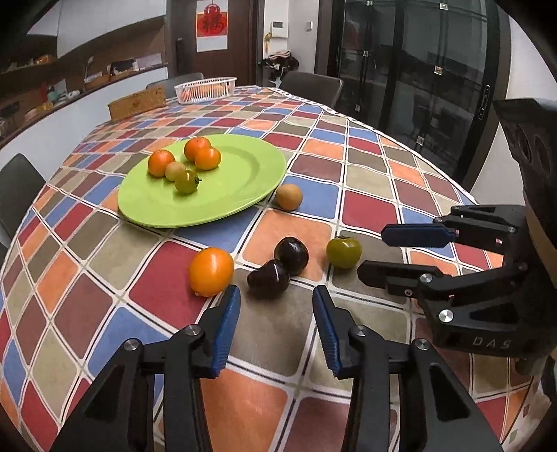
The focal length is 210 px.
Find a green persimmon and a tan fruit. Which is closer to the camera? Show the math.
Green persimmon: at (344, 247), depth ≈ 15.4 cm
Tan fruit: at (289, 197), depth ≈ 20.1 cm
Compare the depths: 15.4 < 20.1
Closer: green persimmon
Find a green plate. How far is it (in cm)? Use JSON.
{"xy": [244, 181], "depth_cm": 24.1}
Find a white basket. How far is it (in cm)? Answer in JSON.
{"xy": [205, 89], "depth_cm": 62.7}
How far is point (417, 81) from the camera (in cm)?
80.9
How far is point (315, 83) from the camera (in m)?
0.611
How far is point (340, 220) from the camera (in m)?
0.206
